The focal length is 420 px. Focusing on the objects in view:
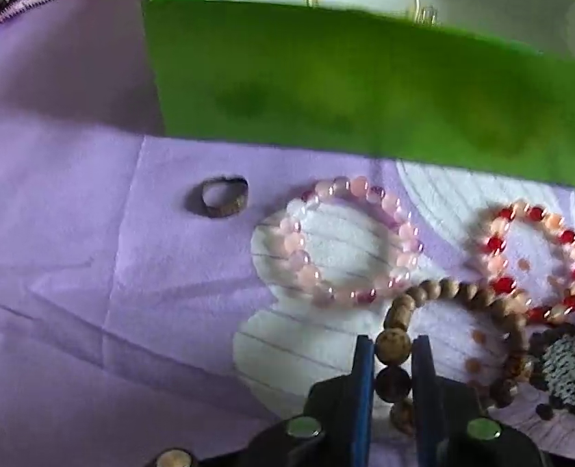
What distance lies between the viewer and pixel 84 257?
0.158 meters

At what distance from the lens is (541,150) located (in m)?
0.169

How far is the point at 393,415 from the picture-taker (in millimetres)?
122

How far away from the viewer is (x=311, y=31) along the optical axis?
5.41 inches

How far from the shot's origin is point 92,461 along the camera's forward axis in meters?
0.117

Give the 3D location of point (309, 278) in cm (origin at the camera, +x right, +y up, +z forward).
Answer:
(0.8, -1.6, 15.5)

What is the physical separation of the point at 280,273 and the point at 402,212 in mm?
58

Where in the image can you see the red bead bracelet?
(528, 252)

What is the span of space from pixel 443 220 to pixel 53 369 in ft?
0.558

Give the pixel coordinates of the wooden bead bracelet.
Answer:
(464, 294)

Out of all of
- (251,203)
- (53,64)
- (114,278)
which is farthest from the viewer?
(53,64)

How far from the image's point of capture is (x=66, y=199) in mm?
172

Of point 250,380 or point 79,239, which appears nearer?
point 250,380

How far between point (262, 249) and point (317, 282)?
0.025 m

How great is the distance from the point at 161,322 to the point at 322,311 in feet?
0.193

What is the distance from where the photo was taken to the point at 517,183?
0.615 ft

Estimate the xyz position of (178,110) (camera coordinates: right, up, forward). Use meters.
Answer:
(-0.050, 0.053, 0.177)

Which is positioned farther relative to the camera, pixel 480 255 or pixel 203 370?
pixel 480 255

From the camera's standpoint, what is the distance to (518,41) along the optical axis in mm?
264
